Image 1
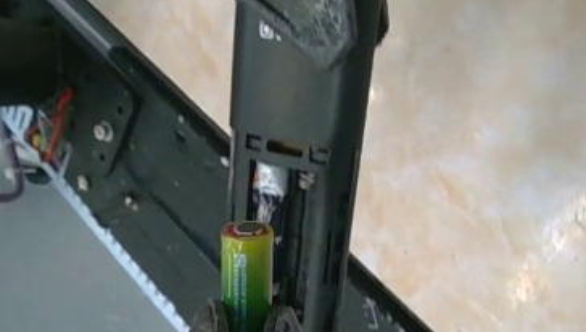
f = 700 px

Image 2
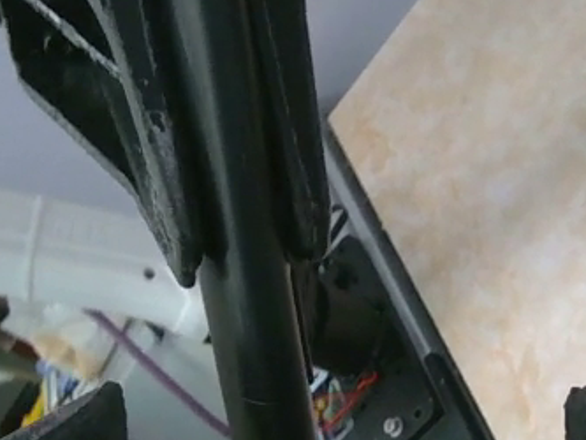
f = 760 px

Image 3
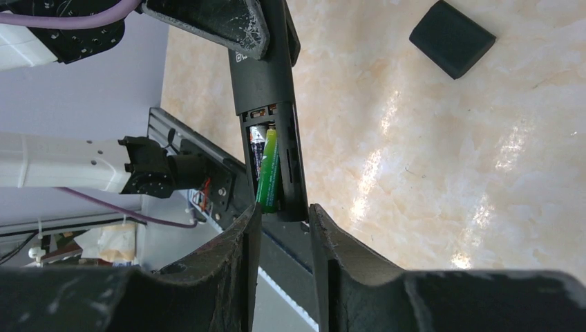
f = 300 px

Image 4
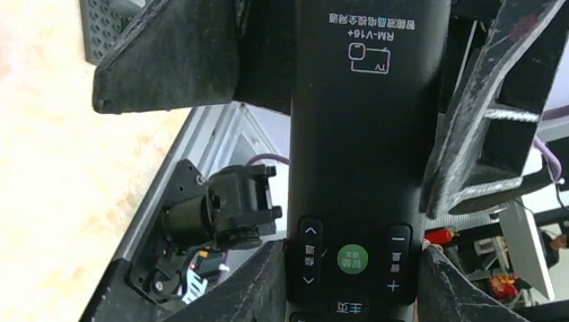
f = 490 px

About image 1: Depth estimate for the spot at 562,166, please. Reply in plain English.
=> The camera is separated from the spot at 562,166 by 30.9 cm.
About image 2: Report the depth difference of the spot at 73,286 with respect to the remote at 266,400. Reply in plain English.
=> From the camera, the spot at 73,286 is more distant than the remote at 266,400 by 33.1 cm.
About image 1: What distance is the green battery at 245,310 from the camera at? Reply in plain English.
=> The green battery at 245,310 sits 13.4 cm from the camera.
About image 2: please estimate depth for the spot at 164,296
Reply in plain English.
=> The spot at 164,296 lies at roughly 47.6 cm from the camera.
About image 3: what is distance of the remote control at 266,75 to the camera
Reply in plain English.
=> The distance from the camera to the remote control at 266,75 is 14.9 cm.
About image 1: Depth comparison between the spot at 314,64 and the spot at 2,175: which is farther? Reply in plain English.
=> Of the spot at 314,64 and the spot at 2,175, the more remote from the camera is the spot at 2,175.
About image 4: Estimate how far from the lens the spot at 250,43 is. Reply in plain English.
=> The spot at 250,43 sits 20.1 cm from the camera.
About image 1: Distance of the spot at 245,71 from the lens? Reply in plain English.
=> Seen from the camera, the spot at 245,71 lies at a depth of 19.2 cm.
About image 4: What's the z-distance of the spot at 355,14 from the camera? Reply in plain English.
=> The spot at 355,14 lies at roughly 12.2 cm from the camera.
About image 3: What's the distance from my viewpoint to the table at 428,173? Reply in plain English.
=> From where the picture was taken, the table at 428,173 is about 27.1 cm away.
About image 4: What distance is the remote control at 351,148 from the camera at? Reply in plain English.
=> Along the camera's viewing axis, the remote control at 351,148 is 12.9 cm out.
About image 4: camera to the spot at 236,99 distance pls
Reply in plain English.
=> The depth at the spot at 236,99 is 20.9 cm.
